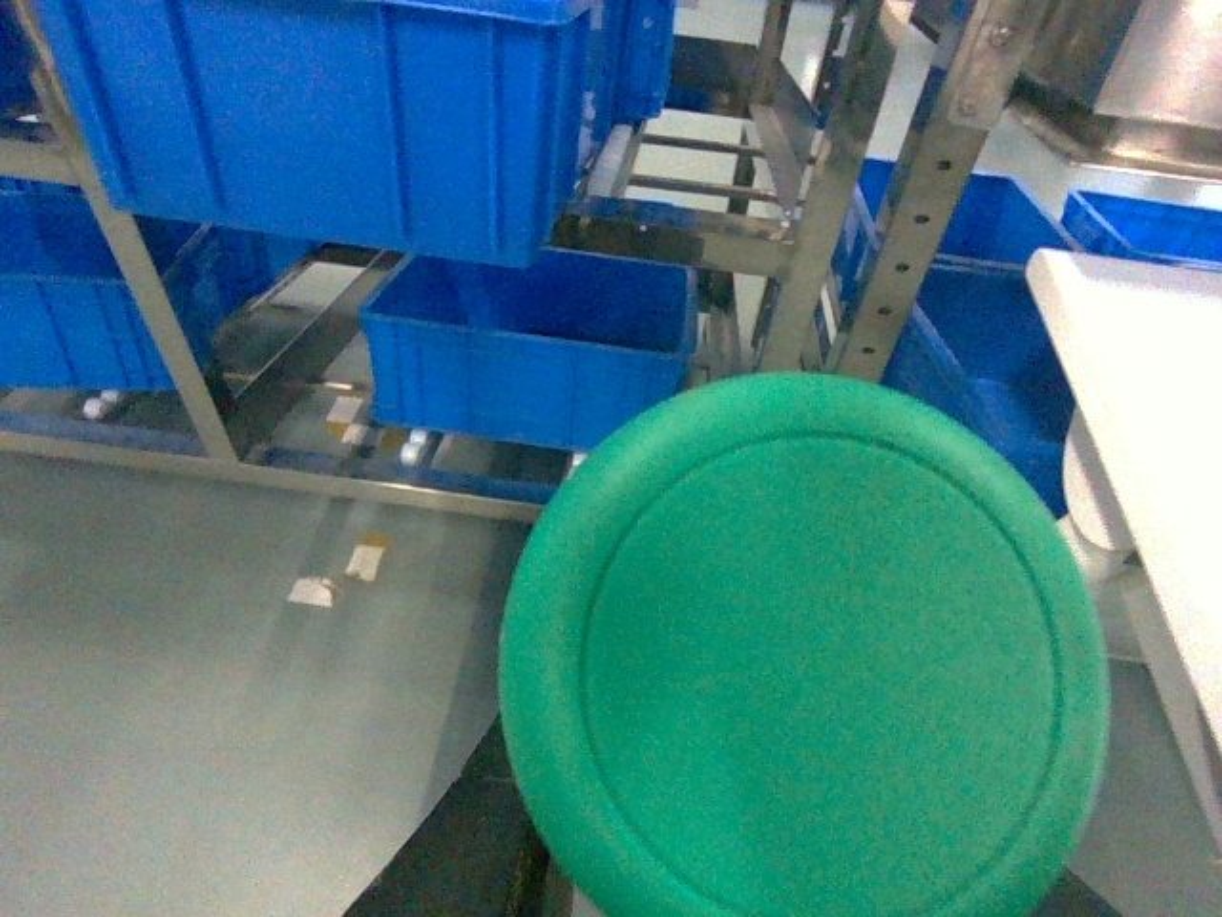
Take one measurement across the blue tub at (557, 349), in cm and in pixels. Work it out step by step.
Physical size: about 40.6 cm
Edge pixels: (364, 325), (686, 365)
Apparent size = sqrt((686 - 364)^2 + (365 - 325)^2) = 324 px
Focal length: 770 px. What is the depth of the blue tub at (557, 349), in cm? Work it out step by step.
Distance from the camera = focal length * physical size / apparent size = 770 * 40.6 / 324 = 96.5 cm
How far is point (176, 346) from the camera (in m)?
0.843
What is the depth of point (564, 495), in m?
0.070
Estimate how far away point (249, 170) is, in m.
0.518
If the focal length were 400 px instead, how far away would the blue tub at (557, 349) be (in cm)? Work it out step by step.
Distance from the camera = focal length * physical size / apparent size = 400 * 40.6 / 324 = 50.1 cm
